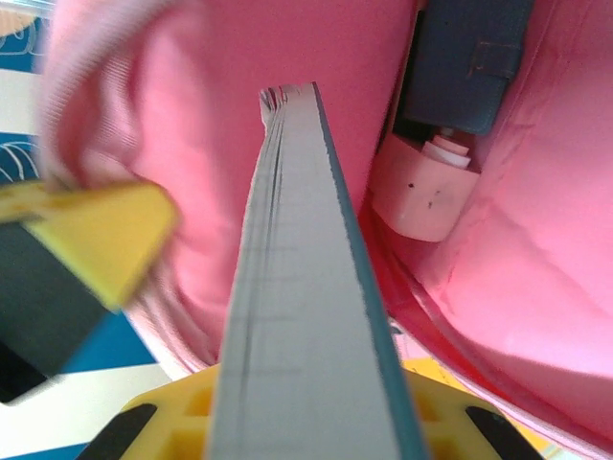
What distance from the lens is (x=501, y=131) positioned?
0.27m

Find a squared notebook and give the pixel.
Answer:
(296, 268)

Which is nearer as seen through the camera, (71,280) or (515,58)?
(71,280)

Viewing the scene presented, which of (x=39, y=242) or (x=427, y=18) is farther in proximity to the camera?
(x=427, y=18)

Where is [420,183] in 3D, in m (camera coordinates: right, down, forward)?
(0.086, -0.035, 0.282)

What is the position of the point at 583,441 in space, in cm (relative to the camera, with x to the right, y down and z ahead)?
(15.5, 11.7, 20.8)

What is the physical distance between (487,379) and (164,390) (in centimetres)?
26.3

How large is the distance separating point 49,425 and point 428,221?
680 mm

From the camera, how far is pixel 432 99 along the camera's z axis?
28.6 cm

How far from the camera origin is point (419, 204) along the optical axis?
0.29m

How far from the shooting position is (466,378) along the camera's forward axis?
263 mm

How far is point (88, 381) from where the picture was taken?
63.3cm

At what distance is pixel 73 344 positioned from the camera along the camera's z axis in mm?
121

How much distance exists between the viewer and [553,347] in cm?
24.3

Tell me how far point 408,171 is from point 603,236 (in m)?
0.13

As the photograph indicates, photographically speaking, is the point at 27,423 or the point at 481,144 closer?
the point at 481,144

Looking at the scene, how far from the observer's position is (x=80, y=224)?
0.375 feet

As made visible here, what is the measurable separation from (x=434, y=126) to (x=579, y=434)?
0.22 metres
